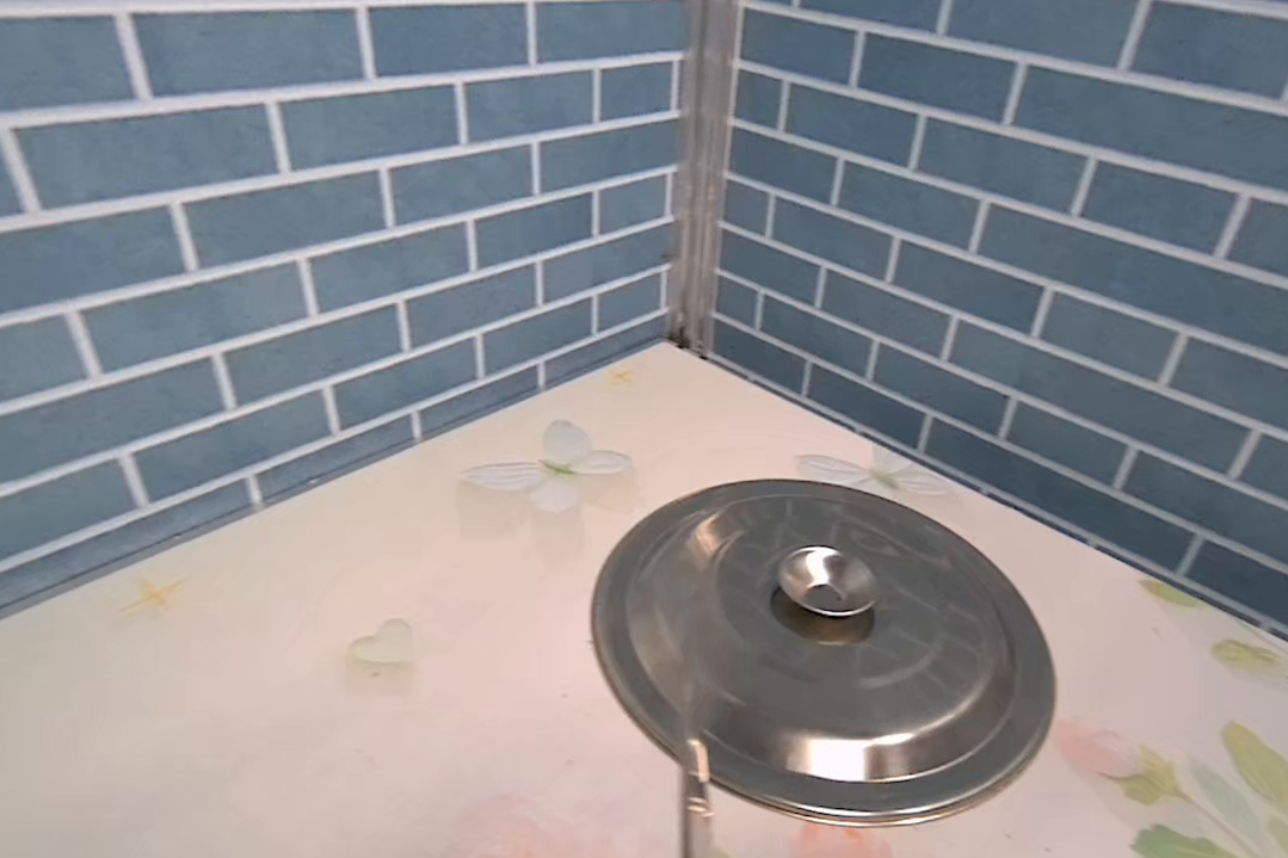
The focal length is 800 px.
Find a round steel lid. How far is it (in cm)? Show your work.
Pixel: (802, 618)
Endpoints: (595, 586), (1050, 715)
Size in the image = √((1050 - 595)² + (715 - 586)²) = 473 px
Physical size ≈ 25.5 cm
Distance from the camera = focal length × physical size / size in the image = 800 × 25.5 / 473 = 43.1 cm
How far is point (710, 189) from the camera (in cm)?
67.8
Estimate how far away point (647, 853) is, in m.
0.35
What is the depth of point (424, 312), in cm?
55.1
